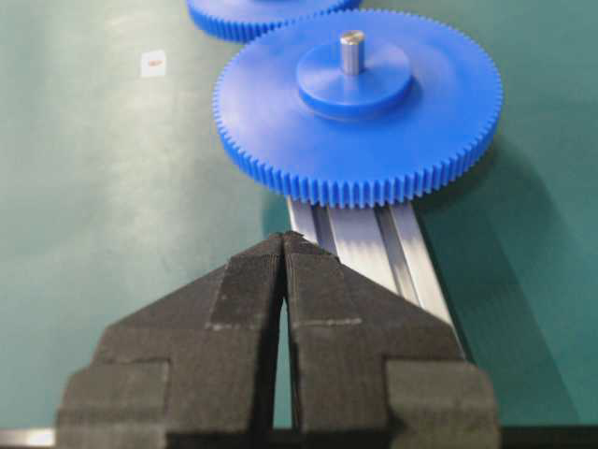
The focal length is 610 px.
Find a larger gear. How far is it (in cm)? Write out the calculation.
Position in the image: (385, 135)
Endpoints: (214, 109), (500, 109)
Apparent size = 500 - 214 = 286 px
True size ≈ 14.7 cm
Depth = focal length × true size / apparent size = 610 × 14.7 / 286 = 31.4 cm
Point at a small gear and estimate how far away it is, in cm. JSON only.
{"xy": [239, 21], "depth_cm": 37.8}
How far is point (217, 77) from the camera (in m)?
0.43
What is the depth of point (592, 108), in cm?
37.4
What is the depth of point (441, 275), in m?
0.30
